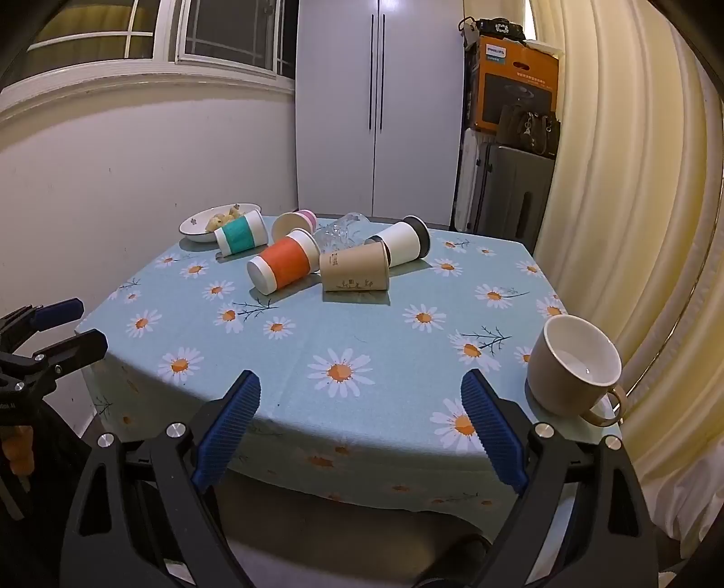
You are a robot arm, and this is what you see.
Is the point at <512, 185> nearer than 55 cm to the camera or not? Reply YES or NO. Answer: NO.
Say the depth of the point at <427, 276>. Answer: 43.5 cm.
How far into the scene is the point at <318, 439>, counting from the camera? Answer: 22.0 cm.
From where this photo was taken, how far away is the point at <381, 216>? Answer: 174.5 cm.
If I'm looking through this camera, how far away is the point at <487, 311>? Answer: 35.9 cm.
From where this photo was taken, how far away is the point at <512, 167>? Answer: 95.8 cm.
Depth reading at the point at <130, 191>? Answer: 57.4 cm.
